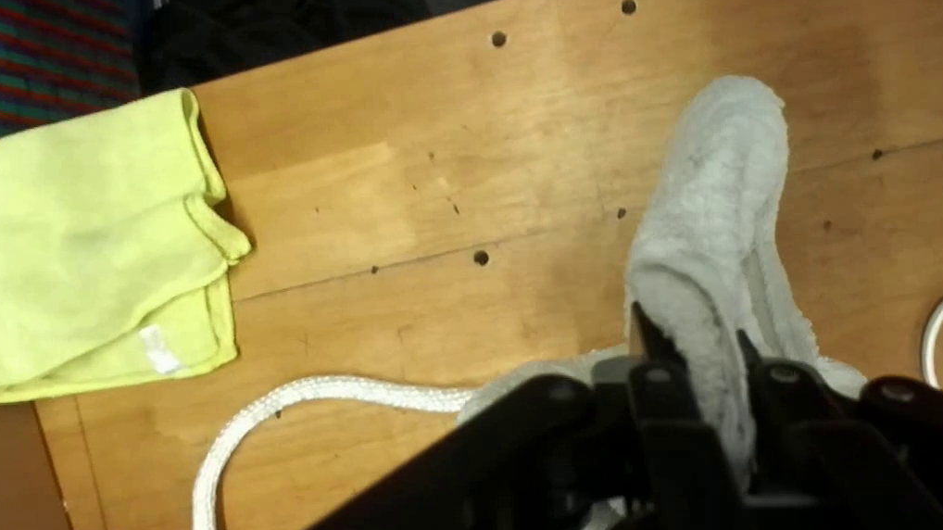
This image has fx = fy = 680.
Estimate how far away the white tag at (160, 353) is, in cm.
44.5
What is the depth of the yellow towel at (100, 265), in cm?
44.4
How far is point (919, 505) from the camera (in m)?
0.085
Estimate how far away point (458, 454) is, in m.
0.103
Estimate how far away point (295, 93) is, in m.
0.439
